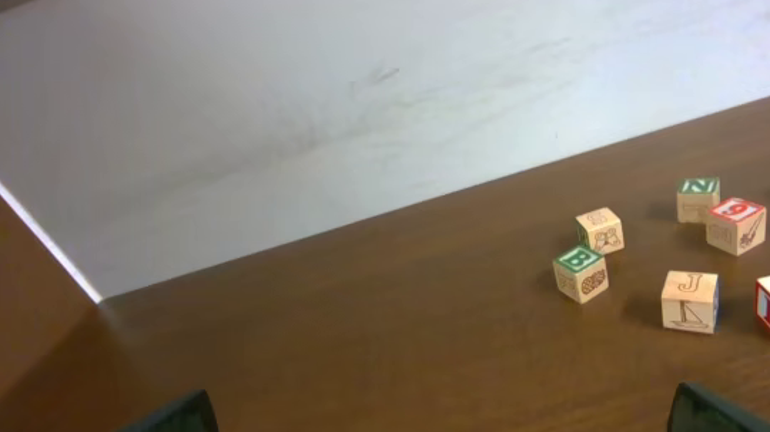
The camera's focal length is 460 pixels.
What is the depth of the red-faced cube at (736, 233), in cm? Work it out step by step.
Real span ≈ 4.5 cm
Opposite edges: (736, 198), (736, 254)
Span in the image = 254 - 198 = 56 px
Distance from the camera = focal length * real span / span in the image = 460 * 4.5 / 56 = 37.0 cm
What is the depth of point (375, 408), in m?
0.340
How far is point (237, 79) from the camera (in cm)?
54.9
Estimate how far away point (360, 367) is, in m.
0.384
